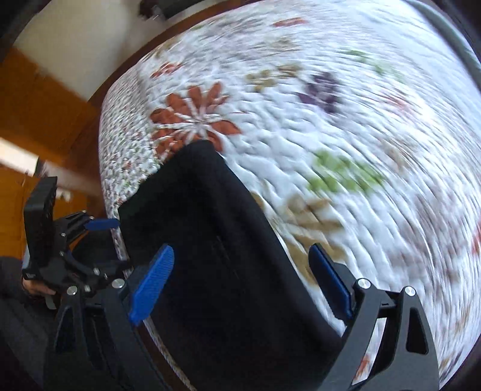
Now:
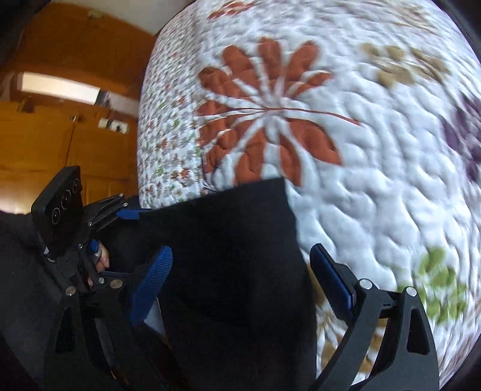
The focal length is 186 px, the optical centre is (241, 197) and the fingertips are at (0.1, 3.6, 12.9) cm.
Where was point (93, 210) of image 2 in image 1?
[62, 224]
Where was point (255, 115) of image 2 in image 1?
[191, 128]
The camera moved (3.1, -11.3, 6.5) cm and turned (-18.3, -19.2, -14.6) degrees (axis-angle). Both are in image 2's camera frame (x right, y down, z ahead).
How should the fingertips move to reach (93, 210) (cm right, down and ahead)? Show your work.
Same point in image 1: (62, 224)
Lens distortion: too large to triangulate
Depth by eye ~ 19.9 cm
Right of the camera ~ -21.0 cm
Down from the camera ~ 1.9 cm
Offset = (right, down, depth) - fingertips = (-21.0, 1.9, 19.9) - (0.1, 3.6, 12.9) = (-21.1, -1.7, 7.0) cm
Is that point where the fingertips would close? no
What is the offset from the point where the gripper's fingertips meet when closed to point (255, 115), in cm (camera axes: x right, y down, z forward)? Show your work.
Same point in image 1: (191, 128)
Lens distortion: too large to triangulate
Depth by eye ~ 14.8 cm
Right of the camera ~ 1.2 cm
Down from the camera ~ -7.0 cm
Offset = (right, down, depth) - fingertips = (1.2, -7.0, 14.8) - (0.1, 3.6, 12.9) = (1.1, -10.6, 1.9) cm
Is that point where the fingertips would close? no
